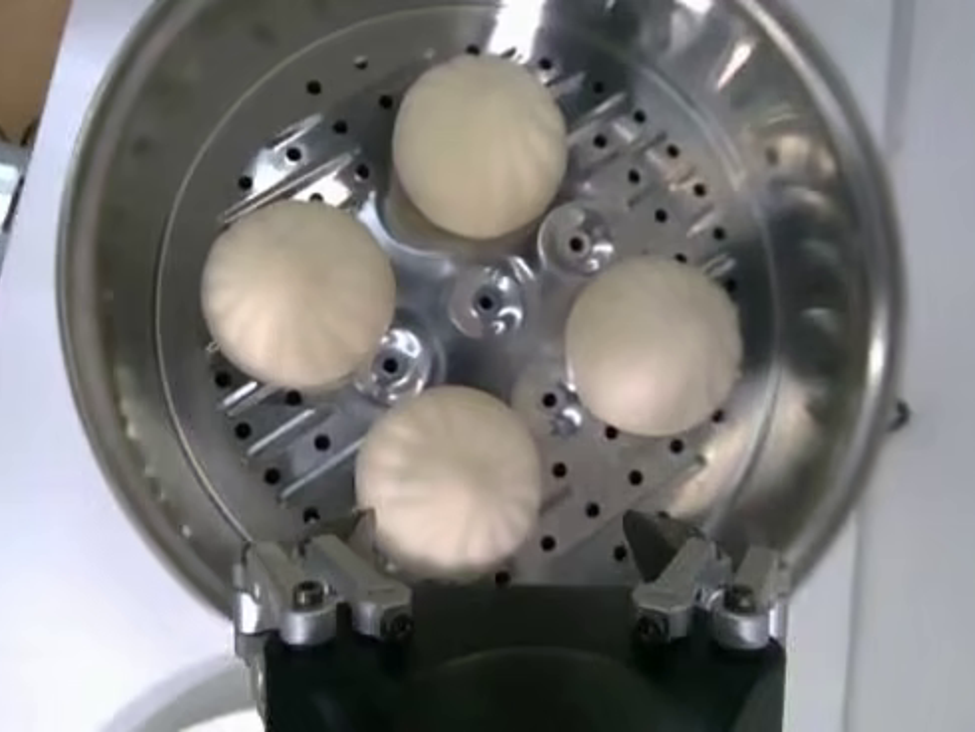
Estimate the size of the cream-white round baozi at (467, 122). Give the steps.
Actual size ≈ 7.2 cm
Edges: (440, 67), (519, 225)
Size in the image = sqrt((519 - 440)^2 + (225 - 67)^2) = 177 px
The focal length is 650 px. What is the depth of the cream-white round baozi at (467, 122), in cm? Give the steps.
Depth = focal length * actual size / size in the image = 650 * 7.2 / 177 = 26.4 cm
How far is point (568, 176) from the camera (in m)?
0.305
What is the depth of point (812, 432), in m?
0.249
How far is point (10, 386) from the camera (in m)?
0.406
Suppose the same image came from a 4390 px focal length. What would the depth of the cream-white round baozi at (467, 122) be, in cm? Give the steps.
Depth = focal length * actual size / size in the image = 4390 * 7.2 / 177 = 178.6 cm
